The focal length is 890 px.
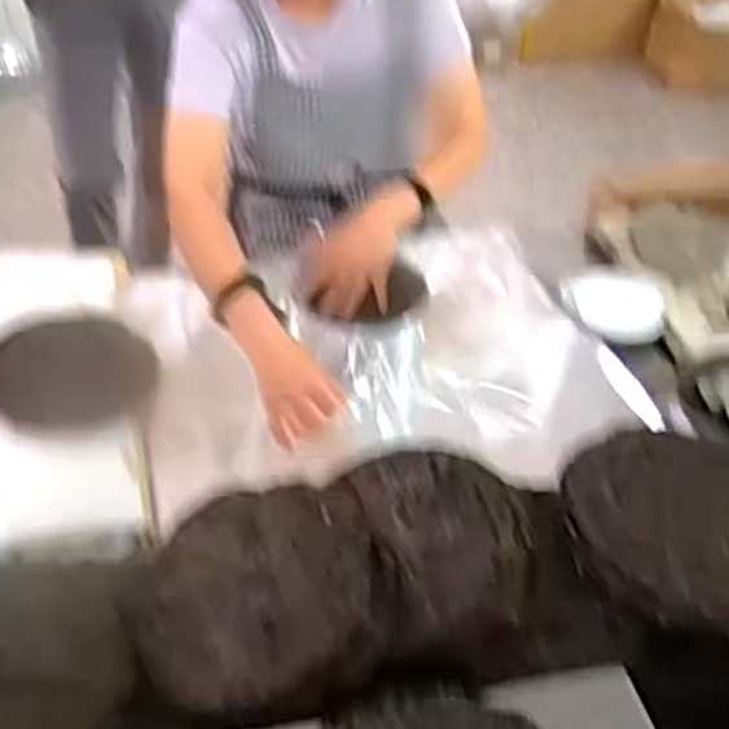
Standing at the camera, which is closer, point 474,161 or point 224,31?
point 224,31

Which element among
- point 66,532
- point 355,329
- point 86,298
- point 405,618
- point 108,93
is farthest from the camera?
point 108,93

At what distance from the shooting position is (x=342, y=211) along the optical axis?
139.2cm

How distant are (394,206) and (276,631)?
66.5 cm

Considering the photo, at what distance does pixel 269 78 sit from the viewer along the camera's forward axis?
1206 mm

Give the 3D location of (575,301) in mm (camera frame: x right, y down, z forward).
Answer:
(311, -94, 1318)

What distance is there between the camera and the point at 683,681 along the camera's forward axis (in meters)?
0.849

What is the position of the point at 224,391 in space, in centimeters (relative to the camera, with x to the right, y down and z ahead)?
(-19.2, 3.7, 122.8)

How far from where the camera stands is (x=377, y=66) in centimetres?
127.4

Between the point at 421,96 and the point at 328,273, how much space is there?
1.010 ft

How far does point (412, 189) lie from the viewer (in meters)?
1.236

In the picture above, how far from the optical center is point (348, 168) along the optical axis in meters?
1.351

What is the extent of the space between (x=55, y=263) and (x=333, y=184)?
0.428m

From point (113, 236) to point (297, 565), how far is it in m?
1.385

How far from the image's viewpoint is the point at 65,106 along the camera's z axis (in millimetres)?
1768

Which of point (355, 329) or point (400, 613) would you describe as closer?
point (400, 613)

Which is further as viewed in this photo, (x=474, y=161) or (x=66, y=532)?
(x=474, y=161)

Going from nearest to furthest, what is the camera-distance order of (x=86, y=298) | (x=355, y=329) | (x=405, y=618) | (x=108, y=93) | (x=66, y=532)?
1. (x=405, y=618)
2. (x=66, y=532)
3. (x=355, y=329)
4. (x=86, y=298)
5. (x=108, y=93)

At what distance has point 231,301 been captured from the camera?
1.024m

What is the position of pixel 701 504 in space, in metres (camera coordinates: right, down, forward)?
(0.296, 0.122, 0.798)

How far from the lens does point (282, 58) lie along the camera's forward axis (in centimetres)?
119.8

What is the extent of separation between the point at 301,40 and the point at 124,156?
2.819 feet

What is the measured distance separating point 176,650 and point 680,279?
0.950 meters
